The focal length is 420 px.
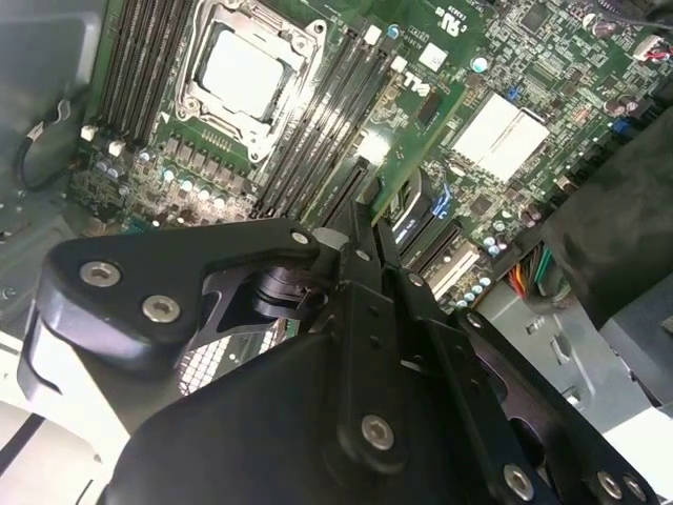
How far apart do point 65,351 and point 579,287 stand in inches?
9.10

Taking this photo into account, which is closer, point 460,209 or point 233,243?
point 233,243

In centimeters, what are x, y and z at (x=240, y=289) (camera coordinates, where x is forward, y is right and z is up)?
(11.0, -2.5, -1.1)

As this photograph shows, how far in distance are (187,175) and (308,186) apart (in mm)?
91

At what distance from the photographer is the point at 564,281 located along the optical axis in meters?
0.246

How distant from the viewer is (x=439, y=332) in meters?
0.100

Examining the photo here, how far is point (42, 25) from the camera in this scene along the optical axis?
0.219m

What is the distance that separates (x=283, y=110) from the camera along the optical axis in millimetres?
272

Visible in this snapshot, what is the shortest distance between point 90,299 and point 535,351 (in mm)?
260

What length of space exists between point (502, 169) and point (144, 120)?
0.796 feet

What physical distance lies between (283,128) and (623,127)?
0.692 ft

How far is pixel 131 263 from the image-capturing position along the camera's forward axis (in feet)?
0.263

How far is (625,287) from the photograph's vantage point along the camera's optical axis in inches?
7.68

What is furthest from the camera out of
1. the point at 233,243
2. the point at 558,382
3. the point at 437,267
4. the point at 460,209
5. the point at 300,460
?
the point at 437,267

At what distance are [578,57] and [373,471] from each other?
266mm

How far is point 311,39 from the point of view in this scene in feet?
0.810

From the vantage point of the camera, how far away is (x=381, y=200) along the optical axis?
0.164 meters

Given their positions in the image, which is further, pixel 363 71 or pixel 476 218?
pixel 476 218

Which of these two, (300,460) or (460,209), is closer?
(300,460)

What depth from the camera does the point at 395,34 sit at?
238mm

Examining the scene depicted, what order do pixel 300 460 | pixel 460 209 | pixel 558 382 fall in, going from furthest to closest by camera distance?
pixel 460 209 → pixel 558 382 → pixel 300 460

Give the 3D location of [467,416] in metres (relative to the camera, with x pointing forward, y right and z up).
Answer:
(0.076, 0.024, -0.031)

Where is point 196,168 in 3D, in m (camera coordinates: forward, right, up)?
(0.303, -0.101, 0.059)
